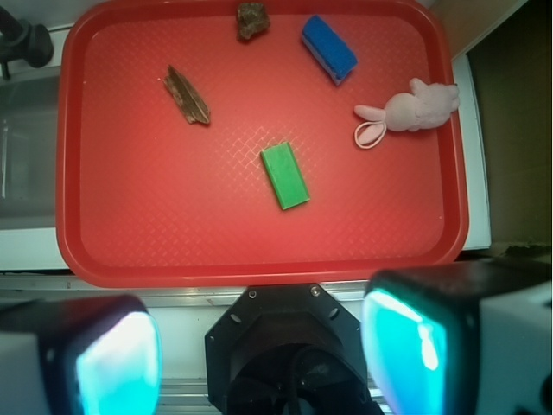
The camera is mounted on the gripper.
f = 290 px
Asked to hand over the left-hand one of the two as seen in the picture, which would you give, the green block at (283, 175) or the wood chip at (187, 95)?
the wood chip
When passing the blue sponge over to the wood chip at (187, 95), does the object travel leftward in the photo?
yes
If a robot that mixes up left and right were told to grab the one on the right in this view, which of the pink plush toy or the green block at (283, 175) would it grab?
the green block
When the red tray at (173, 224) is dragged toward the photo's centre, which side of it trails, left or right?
left
